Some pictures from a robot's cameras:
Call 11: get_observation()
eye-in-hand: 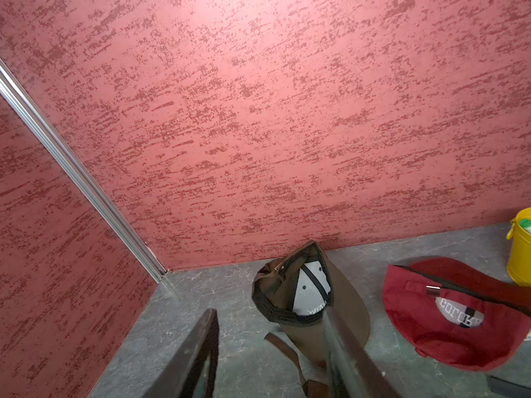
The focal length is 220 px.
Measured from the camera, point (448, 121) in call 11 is 40.9 cm away.
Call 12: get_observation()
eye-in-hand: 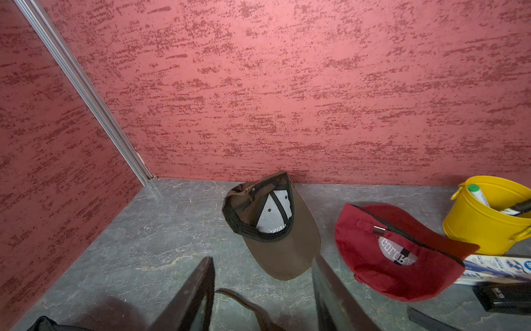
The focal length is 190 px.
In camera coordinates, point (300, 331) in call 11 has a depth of 45.8 cm.
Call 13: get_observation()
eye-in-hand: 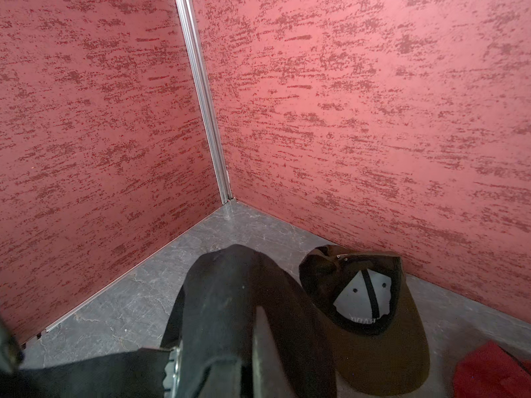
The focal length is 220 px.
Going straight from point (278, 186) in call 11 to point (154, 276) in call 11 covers 59.4 cm.
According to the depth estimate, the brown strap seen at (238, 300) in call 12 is 37.4 cm from the camera.
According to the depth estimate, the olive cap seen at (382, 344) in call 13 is 40.2 cm from the camera.
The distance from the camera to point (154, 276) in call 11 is 83.2 cm.
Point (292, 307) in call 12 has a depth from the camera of 35.2 cm.
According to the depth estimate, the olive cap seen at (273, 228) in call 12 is 48.3 cm from the camera.
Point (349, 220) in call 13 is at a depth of 59.5 cm.
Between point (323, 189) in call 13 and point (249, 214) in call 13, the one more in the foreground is point (323, 189) in call 13.
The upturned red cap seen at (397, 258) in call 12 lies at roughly 37.8 cm from the camera.
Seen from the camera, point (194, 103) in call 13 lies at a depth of 72.0 cm.
